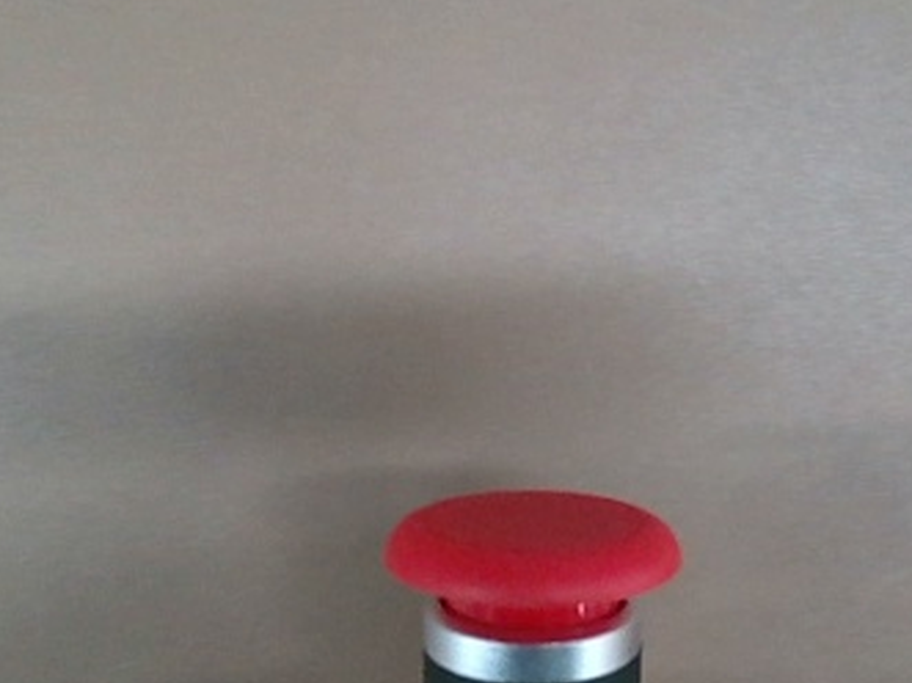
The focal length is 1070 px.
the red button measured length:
4 cm
